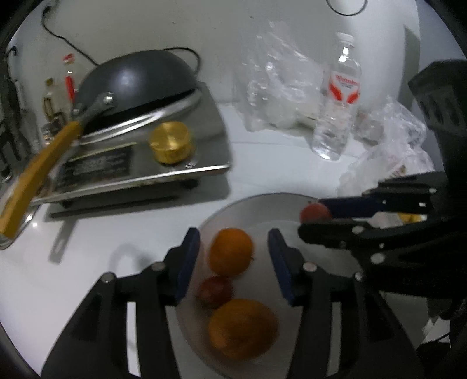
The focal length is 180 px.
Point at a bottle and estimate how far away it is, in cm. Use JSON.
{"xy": [334, 123], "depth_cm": 24.0}
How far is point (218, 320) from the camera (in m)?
0.083
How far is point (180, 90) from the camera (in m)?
0.272
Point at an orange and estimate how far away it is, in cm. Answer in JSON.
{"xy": [231, 253], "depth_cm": 12.0}
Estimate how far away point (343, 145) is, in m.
0.269
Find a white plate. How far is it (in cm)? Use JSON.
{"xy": [255, 215], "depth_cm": 17.2}
